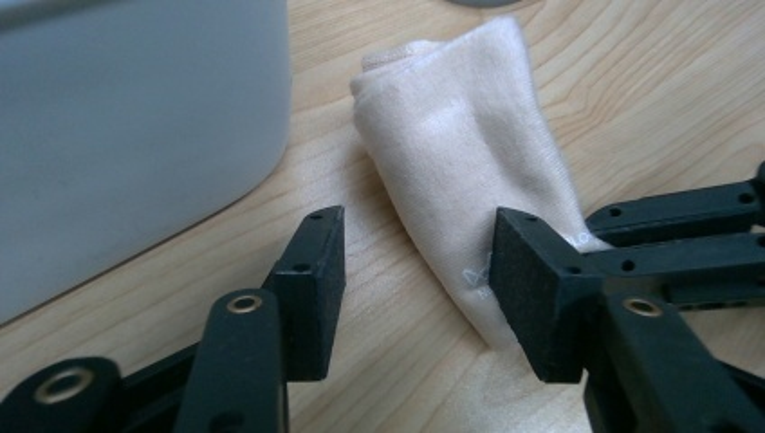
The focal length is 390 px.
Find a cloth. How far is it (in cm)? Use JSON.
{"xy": [457, 139], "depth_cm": 10.4}
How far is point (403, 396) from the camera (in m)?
0.105
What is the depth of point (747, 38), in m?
0.206
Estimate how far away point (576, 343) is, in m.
0.066
